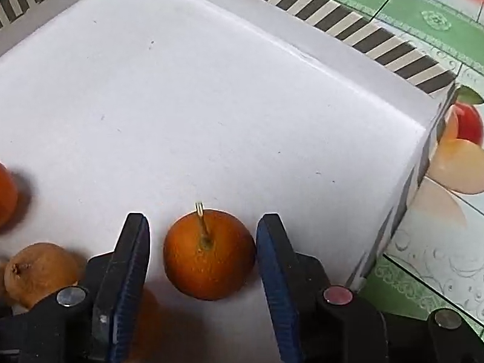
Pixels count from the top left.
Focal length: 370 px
Picture-wise, does getting the stemmed orange located at (208, 256) to the large white tray located at (132, 77) require moving it down or up?
up
With the gripper fingers opening to 0.06m, is the stemmed orange located at (208, 256) too wide to fit between them? (yes/no)
no
Does sliding the large white tray located at (132, 77) across to the stemmed orange located at (208, 256) bring it closer to the camera or take it farther from the camera?
closer
What horizontal direction, left or right, takes the large white tray located at (132, 77) to the stemmed orange located at (208, 256) in this picture?
right
